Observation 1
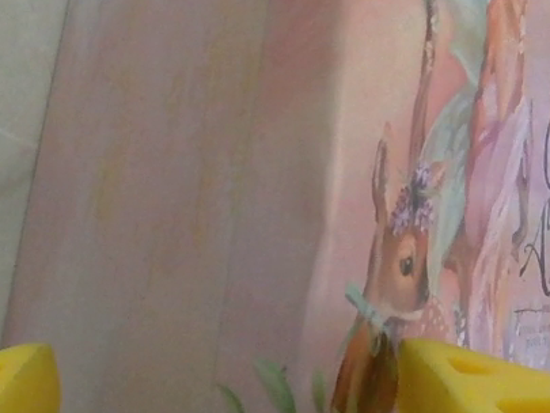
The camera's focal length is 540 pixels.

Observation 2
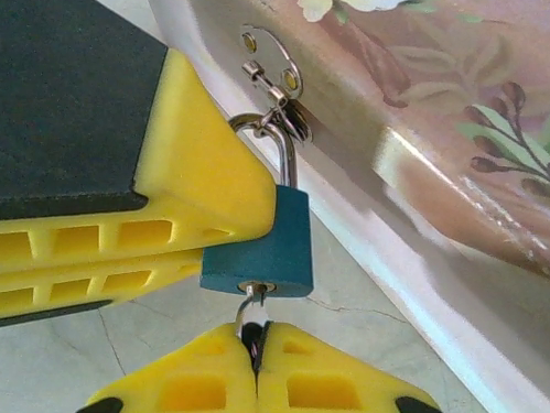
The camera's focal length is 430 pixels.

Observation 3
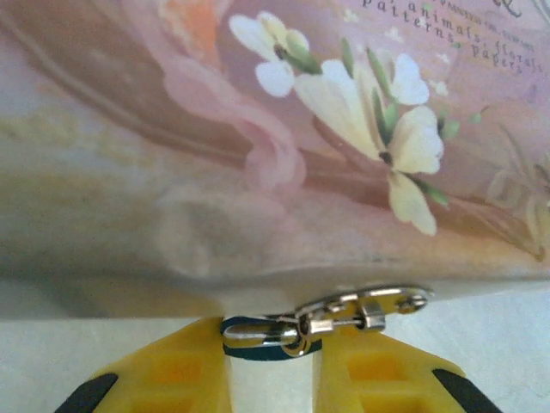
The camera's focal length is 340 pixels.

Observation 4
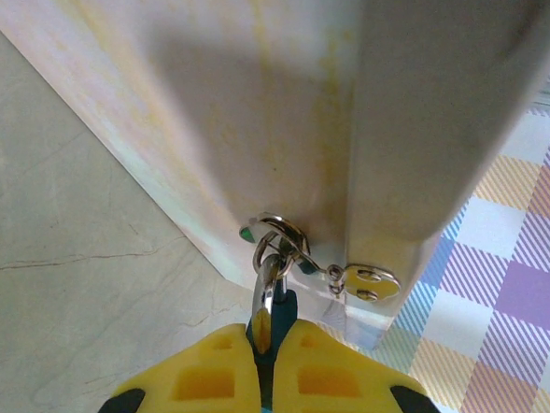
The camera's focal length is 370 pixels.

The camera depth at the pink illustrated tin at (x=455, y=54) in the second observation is 3 in.
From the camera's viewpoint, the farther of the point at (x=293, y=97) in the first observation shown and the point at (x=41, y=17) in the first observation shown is the point at (x=41, y=17) in the first observation shown.
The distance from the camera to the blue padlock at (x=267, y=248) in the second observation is 4 in.
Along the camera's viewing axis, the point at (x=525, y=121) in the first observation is 6 in out.
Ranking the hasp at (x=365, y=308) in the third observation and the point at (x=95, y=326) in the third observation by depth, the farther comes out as the point at (x=95, y=326) in the third observation.
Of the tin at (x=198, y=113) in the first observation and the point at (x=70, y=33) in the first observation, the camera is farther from the point at (x=70, y=33) in the first observation.
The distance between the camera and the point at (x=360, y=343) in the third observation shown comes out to 3 in.
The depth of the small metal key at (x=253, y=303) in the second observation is 4 in.
